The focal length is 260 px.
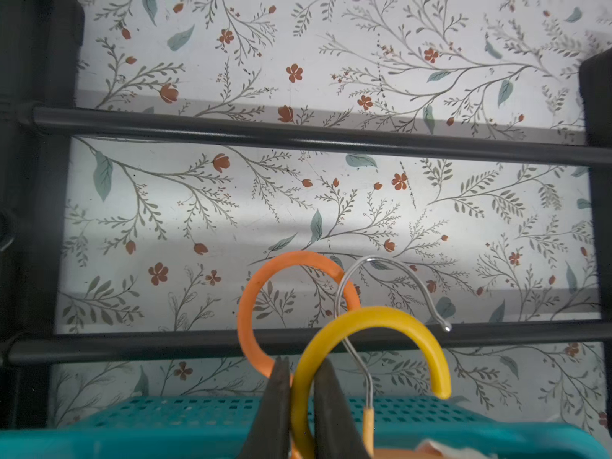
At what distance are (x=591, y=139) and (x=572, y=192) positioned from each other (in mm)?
66

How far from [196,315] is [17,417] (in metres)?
0.13

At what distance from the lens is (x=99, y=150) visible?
0.22 metres

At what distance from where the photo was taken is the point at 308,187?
0.24m

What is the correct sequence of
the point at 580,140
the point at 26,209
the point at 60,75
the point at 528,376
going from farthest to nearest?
the point at 580,140
the point at 528,376
the point at 60,75
the point at 26,209

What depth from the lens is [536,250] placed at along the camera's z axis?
257 millimetres

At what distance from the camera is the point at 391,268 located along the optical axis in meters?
0.24

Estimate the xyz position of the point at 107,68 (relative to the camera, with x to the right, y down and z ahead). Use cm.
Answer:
(-17.4, -13.3, 22.5)

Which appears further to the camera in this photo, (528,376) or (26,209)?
(528,376)

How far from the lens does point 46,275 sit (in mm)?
200

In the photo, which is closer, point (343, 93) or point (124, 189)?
point (124, 189)

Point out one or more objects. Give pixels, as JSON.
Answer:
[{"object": "orange hook", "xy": [275, 266]}]

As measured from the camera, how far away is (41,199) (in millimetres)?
197

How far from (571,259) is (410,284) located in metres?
0.18

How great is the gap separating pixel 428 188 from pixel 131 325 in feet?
0.95

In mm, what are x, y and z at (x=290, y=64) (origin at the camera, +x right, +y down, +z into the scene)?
(-15, -148, 245)

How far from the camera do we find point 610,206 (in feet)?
0.87

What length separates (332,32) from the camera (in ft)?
0.83
